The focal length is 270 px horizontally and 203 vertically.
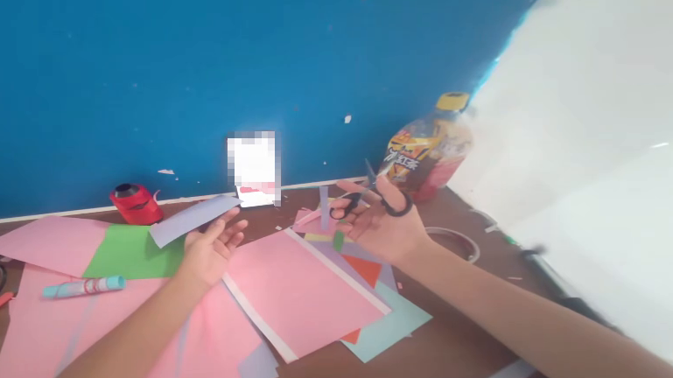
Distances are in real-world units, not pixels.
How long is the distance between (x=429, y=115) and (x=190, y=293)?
1.627 feet

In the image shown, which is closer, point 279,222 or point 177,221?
point 177,221

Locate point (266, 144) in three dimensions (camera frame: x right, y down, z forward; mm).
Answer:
(-109, -95, 451)

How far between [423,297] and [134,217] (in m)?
0.453

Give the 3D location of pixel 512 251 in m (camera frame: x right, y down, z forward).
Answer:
(0.233, 0.121, 0.470)

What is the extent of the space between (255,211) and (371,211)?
202 mm

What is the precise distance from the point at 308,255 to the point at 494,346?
0.235 meters

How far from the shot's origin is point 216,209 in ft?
1.379

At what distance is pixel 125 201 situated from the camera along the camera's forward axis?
361 millimetres

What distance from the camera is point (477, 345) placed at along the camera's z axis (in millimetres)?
325

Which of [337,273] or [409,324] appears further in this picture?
[337,273]

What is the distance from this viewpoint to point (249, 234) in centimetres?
42.7

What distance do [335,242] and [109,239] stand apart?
0.374 m

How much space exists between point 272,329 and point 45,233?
0.441m

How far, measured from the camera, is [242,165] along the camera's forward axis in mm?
443

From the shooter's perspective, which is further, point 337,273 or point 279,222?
point 279,222

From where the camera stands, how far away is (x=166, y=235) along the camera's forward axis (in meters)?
0.350

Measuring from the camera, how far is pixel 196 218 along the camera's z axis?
397mm

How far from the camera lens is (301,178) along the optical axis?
1.766ft

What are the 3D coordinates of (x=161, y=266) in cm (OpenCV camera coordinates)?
(-25.1, 14.9, 33.9)

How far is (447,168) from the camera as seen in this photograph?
0.487 meters
